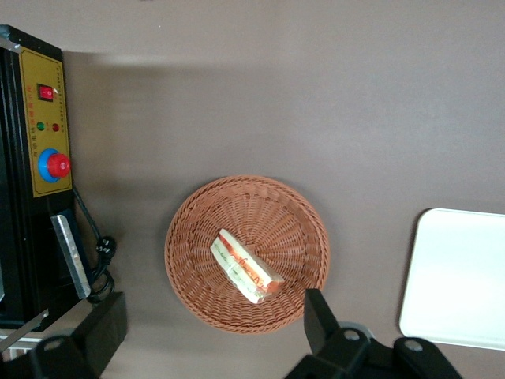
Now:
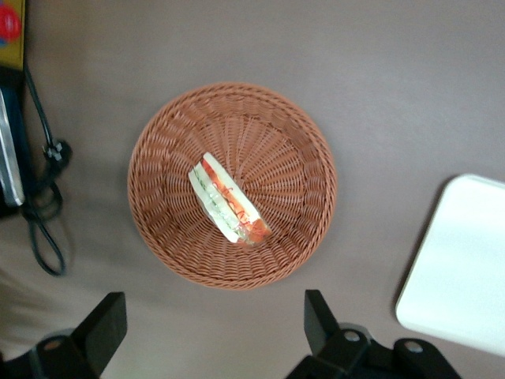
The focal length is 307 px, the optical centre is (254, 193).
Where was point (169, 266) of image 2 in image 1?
[208, 323]
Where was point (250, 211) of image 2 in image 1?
[263, 276]
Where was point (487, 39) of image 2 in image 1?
[424, 103]
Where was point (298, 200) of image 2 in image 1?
[301, 252]
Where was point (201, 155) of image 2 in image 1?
[218, 230]
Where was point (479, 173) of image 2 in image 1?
[443, 204]
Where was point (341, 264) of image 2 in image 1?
[346, 295]
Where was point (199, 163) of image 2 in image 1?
[217, 238]
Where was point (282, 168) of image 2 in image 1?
[283, 229]
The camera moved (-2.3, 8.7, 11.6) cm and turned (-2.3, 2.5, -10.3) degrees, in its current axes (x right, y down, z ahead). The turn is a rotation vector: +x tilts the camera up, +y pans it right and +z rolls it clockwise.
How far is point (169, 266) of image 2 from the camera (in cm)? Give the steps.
In image 1: (208, 323)
Lens distortion: small
With the camera's turn undone = (208, 323) rotated by (2.3, -2.5, 10.3) degrees = (174, 298)
Parallax in y = 298 − 266 = 32 px
Pixels from centre = 298 − 193 = 105 px
Depth = (focal length × move down − pixels from centre × move ahead) / parallax = (307 × 8.7 − 105 × 11.6) / 32 = (2670.9 − 1218) / 32 = 1452.9 / 32 = 45.4 cm
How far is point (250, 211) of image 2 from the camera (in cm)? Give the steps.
In image 1: (263, 276)
Lens distortion: small
With the camera's turn undone = (263, 276) rotated by (2.3, -2.5, 10.3) degrees = (236, 262)
Parallax in y = 262 − 211 = 51 px
Pixels from centre = 262 − 193 = 69 px
Depth = (focal length × move down − pixels from centre × move ahead) / parallax = (307 × 8.7 − 69 × 11.6) / 51 = (2670.9 − 800.4) / 51 = 1870.5 / 51 = 36.7 cm
